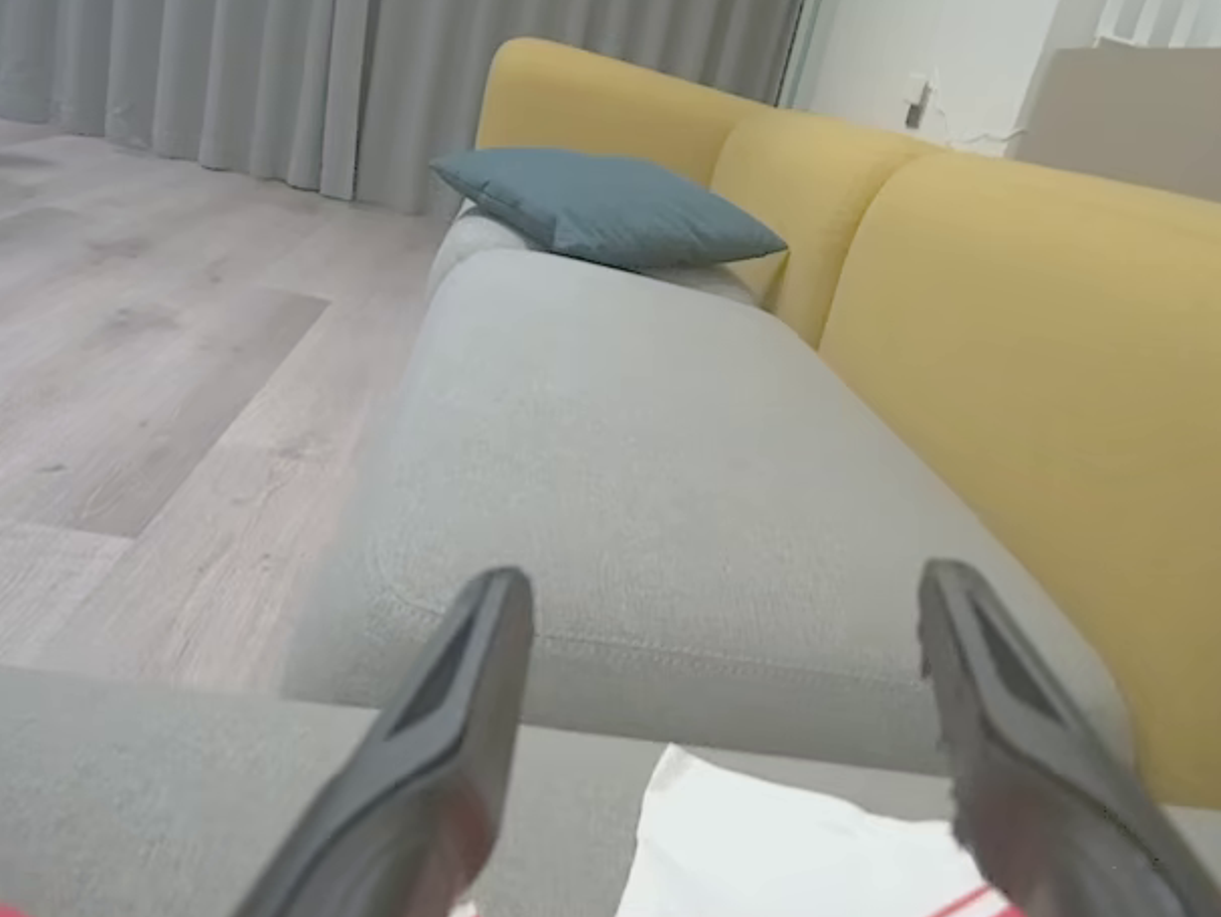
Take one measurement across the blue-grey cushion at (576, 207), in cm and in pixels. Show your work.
Physical span: about 54.2 cm
Edge pixels: (463, 195), (769, 229)
Span in pixels = sqrt((769 - 463)^2 + (229 - 195)^2) = 308 px
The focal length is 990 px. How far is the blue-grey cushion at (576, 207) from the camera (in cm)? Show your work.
Distance = focal length * physical span / span in pixels = 990 * 54.2 / 308 = 174.2 cm
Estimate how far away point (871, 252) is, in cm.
148.8
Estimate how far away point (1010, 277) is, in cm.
107.8
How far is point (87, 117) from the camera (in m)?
3.194
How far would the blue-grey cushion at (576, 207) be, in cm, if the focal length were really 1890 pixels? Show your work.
Distance = focal length * physical span / span in pixels = 1890 * 54.2 / 308 = 332.6 cm
